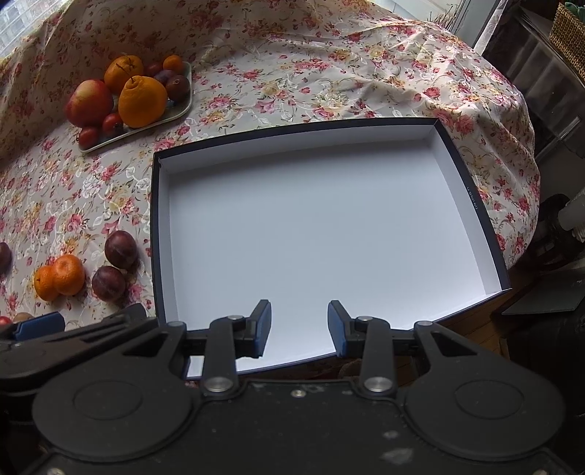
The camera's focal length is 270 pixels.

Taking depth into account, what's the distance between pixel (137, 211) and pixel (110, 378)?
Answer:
~251 mm
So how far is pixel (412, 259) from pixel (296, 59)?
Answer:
~340 mm
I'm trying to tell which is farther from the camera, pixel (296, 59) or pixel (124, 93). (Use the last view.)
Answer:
pixel (296, 59)
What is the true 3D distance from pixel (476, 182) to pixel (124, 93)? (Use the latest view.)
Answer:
~454 mm
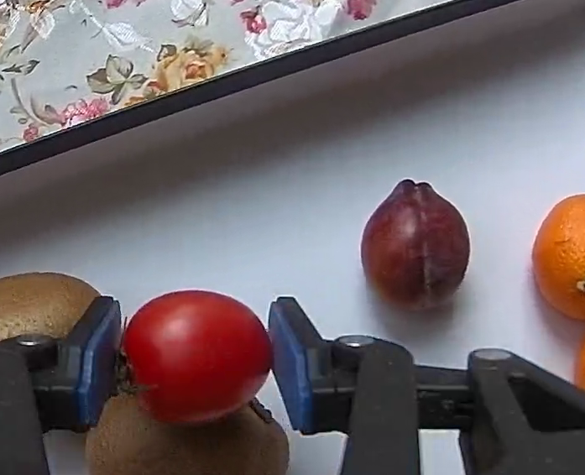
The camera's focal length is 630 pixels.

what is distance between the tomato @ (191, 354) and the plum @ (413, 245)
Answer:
~84 mm
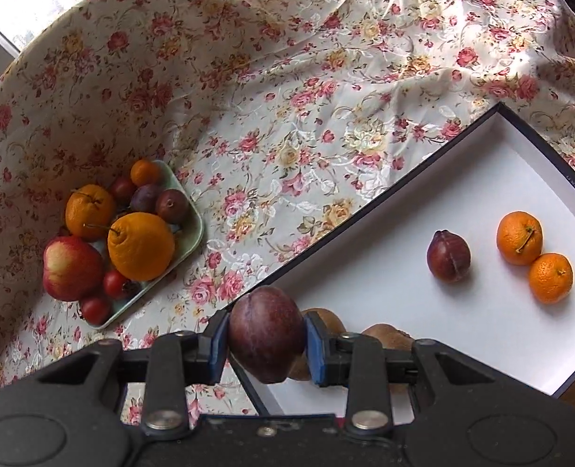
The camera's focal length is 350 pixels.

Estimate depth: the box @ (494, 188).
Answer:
~272 mm
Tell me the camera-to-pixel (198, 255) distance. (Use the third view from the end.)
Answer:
~241 mm
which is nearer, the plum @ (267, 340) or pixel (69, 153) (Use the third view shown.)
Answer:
the plum @ (267, 340)
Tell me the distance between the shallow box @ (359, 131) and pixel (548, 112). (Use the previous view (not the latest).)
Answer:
~80 mm
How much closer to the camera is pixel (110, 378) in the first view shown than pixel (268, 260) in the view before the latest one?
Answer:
162 mm
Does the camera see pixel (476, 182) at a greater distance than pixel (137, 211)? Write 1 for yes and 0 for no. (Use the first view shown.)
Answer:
1
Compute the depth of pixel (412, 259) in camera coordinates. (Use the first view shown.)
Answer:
~253 mm
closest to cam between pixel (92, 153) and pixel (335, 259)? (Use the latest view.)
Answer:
pixel (335, 259)
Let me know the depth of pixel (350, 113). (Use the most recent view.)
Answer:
~338 mm
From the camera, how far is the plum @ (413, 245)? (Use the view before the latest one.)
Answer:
~187 mm
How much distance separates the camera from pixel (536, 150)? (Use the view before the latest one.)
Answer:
~229 mm
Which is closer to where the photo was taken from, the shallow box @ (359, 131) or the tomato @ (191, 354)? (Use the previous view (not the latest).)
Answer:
the tomato
